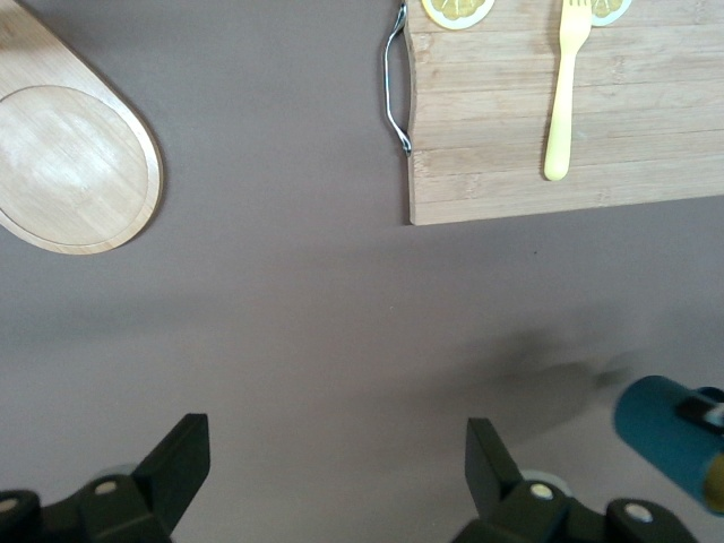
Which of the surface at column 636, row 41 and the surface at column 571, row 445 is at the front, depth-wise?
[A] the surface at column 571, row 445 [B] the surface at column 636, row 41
[B]

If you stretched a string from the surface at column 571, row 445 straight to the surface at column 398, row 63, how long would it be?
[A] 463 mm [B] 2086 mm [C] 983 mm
[A]

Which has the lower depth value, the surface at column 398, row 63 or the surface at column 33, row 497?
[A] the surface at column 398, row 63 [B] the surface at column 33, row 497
[B]

